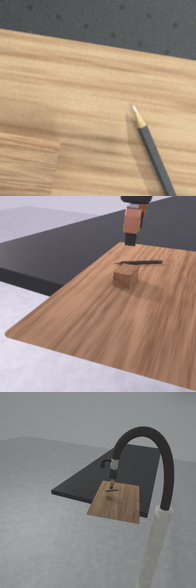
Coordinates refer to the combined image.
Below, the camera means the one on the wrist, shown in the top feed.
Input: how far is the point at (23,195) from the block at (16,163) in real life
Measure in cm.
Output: 3.9
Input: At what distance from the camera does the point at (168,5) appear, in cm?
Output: 17.9
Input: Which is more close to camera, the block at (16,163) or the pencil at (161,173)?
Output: block
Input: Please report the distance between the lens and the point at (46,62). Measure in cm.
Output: 17.4
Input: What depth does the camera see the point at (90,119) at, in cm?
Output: 18.0
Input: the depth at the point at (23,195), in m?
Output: 0.181
